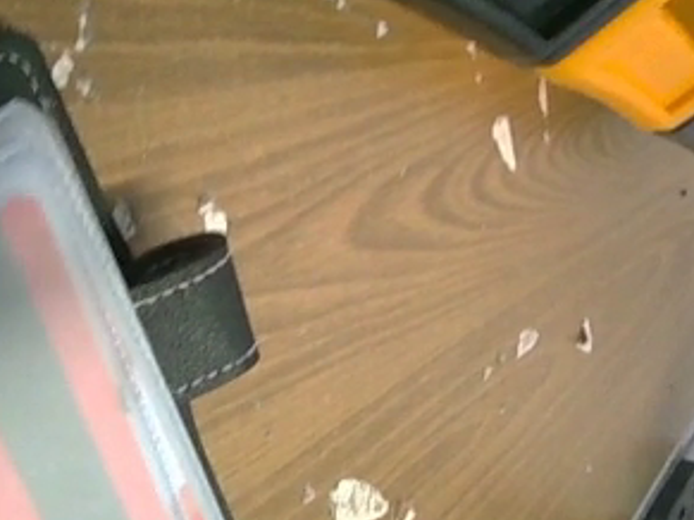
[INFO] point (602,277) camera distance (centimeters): 38.1
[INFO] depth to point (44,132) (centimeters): 11.0
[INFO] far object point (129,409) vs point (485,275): point (485,275)
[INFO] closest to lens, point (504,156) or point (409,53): point (409,53)
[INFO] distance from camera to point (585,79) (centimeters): 23.7
